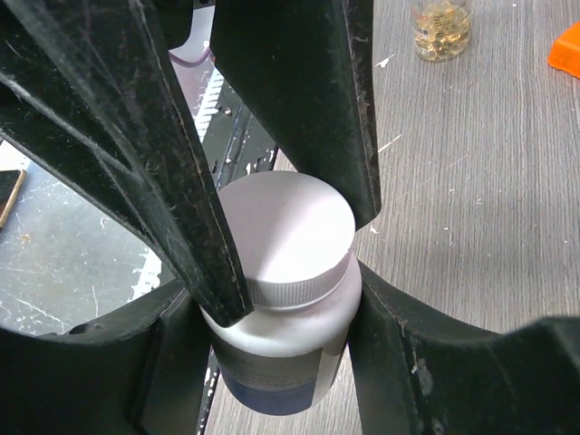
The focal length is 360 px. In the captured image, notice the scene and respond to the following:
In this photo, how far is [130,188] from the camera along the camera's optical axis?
3.04 inches

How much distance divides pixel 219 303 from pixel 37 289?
0.49m

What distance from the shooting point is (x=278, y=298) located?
82 mm

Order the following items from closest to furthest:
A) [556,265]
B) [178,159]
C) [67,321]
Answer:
[178,159], [556,265], [67,321]

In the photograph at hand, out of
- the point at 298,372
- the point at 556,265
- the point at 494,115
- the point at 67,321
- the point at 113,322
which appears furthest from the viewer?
the point at 67,321

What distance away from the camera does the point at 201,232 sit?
0.07 meters

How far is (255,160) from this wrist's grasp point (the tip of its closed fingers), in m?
0.26

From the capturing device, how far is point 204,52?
51.0 cm

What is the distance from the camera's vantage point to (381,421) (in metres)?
0.09

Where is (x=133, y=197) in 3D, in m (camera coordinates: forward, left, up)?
(0.078, 0.033, 0.005)

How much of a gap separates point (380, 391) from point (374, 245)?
0.22 m

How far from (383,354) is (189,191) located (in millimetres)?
59

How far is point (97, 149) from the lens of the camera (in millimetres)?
68

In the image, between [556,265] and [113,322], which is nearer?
[113,322]

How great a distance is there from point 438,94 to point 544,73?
84mm

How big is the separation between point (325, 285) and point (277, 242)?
0.050ft

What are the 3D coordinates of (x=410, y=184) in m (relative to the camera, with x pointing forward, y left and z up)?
(0.311, -0.110, 0.032)

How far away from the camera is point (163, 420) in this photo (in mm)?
83

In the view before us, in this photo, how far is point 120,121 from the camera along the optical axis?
0.172 feet

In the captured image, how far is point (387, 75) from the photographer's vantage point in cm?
36.7

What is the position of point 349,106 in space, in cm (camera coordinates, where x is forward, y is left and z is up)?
(8.4, -1.5, 2.7)

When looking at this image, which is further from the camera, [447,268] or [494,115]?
[494,115]

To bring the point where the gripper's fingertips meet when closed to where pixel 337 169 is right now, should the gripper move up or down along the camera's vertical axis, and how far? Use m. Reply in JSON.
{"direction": "up", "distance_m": 0.032}

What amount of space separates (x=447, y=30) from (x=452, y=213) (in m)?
0.17

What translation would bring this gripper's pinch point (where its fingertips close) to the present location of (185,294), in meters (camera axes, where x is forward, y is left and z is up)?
(-0.047, 0.026, -0.003)

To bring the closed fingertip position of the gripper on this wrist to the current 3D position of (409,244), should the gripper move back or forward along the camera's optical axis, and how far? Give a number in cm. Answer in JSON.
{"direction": "forward", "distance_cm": 14.2}
